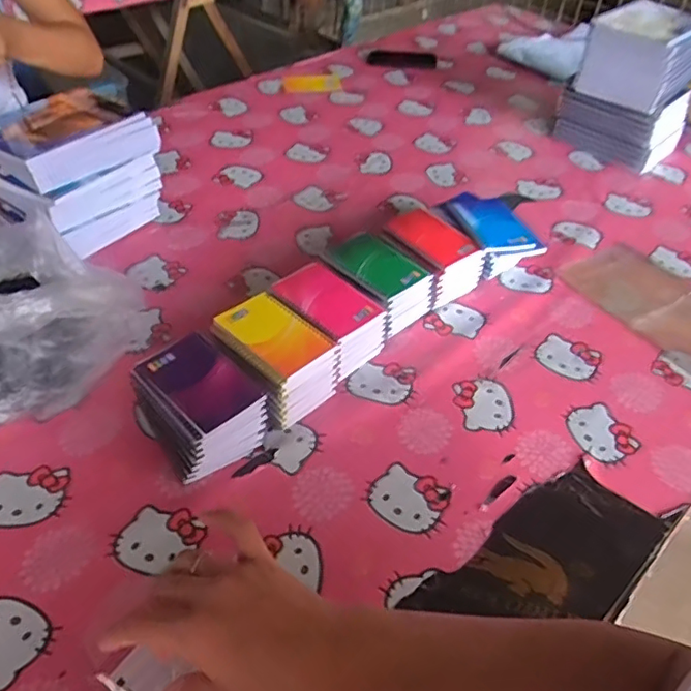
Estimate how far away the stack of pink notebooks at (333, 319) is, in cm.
79.1
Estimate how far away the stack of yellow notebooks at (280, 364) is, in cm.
73.3
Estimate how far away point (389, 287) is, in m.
0.787
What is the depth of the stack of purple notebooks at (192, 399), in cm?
67.5
